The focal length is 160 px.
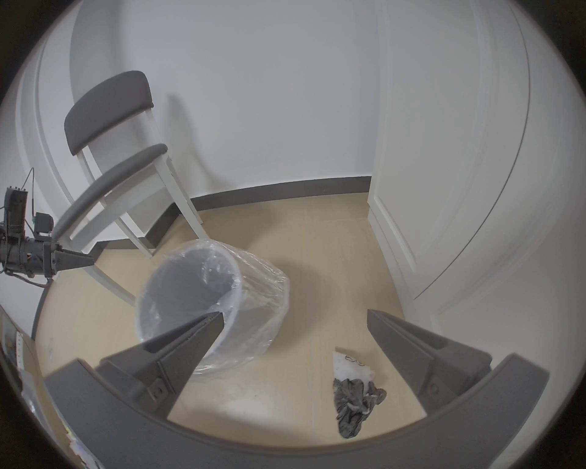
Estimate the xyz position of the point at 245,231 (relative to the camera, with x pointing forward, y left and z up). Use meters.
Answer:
(0.680, 0.207, 0.016)

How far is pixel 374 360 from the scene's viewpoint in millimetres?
296

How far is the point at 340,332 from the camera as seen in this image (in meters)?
0.361

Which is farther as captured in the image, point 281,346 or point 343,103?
point 343,103

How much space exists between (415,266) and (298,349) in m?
0.343

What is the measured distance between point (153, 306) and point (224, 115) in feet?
2.278

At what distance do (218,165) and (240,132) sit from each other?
0.200 m

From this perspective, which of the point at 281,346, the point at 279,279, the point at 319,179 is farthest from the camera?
the point at 319,179

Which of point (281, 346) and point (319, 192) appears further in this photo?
point (319, 192)

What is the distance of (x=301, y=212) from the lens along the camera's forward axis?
72.2cm

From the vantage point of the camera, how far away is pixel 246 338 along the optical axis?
7.26 inches

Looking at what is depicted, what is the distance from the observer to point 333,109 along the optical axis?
512 millimetres

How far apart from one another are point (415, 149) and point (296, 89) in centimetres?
48.9

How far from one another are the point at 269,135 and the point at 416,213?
1.977 ft

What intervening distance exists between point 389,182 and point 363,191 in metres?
0.398

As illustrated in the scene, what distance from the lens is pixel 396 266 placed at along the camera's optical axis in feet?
1.305

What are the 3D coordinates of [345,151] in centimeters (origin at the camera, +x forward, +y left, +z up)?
(63.4, -23.3, 36.8)

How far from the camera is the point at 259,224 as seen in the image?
2.290ft

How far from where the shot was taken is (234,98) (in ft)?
1.567

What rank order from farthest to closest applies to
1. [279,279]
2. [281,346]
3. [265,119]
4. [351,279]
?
[265,119], [351,279], [281,346], [279,279]

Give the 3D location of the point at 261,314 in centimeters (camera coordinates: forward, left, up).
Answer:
(21.2, 4.5, -11.5)

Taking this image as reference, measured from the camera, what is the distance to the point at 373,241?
0.546m

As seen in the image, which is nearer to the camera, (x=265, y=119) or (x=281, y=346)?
(x=281, y=346)
